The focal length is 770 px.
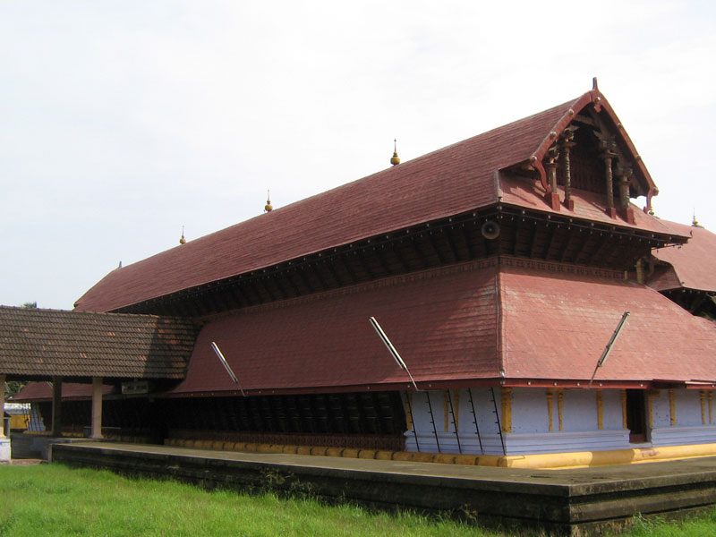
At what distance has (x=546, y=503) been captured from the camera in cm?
891

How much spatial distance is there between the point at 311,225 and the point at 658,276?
10.7 m

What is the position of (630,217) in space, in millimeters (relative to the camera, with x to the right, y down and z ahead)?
(6899, -1280, 19422)

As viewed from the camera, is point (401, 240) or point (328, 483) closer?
point (328, 483)

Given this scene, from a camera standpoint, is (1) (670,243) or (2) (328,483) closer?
(2) (328,483)

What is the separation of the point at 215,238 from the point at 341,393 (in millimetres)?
14528

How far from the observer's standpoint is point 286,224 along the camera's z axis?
2595 cm

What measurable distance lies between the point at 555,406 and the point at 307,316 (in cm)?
828

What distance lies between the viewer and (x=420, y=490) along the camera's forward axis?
413 inches

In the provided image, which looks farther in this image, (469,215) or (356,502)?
(469,215)

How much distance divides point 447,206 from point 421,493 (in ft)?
28.8

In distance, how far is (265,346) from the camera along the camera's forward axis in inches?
868

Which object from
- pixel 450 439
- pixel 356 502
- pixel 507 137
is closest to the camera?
pixel 356 502

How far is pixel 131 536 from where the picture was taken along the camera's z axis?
10062mm

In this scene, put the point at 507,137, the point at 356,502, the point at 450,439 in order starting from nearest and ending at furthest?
the point at 356,502 → the point at 450,439 → the point at 507,137

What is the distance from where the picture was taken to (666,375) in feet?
54.0

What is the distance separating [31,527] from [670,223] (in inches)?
1009

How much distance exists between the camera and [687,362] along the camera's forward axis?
1752cm

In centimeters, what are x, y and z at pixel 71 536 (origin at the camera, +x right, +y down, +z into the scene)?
(-387, 362, 1035)

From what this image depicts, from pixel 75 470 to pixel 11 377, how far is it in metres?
7.40

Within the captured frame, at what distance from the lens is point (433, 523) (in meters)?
9.89

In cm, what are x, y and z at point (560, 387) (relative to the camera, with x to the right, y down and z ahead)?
(383, 224, 1448)

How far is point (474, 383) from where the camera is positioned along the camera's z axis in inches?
565
